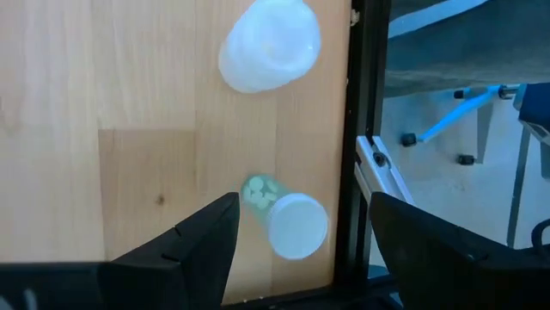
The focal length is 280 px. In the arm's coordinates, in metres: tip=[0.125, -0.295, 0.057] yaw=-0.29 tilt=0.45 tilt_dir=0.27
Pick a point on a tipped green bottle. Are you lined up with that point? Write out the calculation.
Tipped green bottle: at (284, 215)
Where the gripper would land: (299, 203)
Gap right in the picture ≈ -0.006 m
Gap up in the picture ≈ -0.005 m
Picture right, in the arm's axes = (cos(yaw), sin(yaw)) = (cos(-0.29), sin(-0.29)) = (0.958, -0.286)
Picture up, in the arm's axes = (-sin(yaw), cos(yaw)) = (0.286, 0.958)
Move = gap right × picture right + gap up × picture up = -0.006 × (0.958, -0.286) + (-0.005) × (0.286, 0.958) = (-0.007, -0.003) m
New position = tip + move = (0.125, -0.295) + (-0.007, -0.003) = (0.118, -0.298) m
Distance to move = √((-0.007)² + (-0.003)²) = 0.008 m
Lined up (within 0.02 m)? 0.008 < 0.02, so yes
